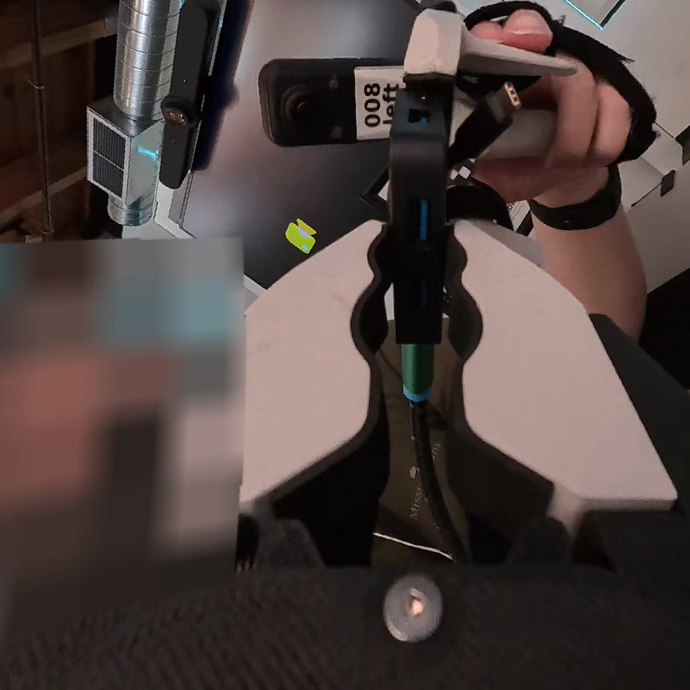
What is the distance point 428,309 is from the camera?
0.13 meters

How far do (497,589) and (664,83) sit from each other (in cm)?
300.5

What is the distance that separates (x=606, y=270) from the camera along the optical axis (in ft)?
1.15

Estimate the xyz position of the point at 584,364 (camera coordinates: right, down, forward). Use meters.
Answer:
(0.040, 0.003, 0.080)

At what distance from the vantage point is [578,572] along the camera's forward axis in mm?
55

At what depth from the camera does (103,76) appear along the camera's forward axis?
3693 millimetres

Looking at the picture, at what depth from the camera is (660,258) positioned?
509 millimetres

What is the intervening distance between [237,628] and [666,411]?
62mm

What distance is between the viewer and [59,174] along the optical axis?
13.241 feet

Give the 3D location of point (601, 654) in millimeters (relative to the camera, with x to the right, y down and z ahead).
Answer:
(24, 28, 50)

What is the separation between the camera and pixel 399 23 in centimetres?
130.1

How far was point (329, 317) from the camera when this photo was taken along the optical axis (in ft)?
0.32

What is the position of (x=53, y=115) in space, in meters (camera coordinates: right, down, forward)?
(-2.043, -1.679, 3.717)

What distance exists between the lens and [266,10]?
1.48 metres
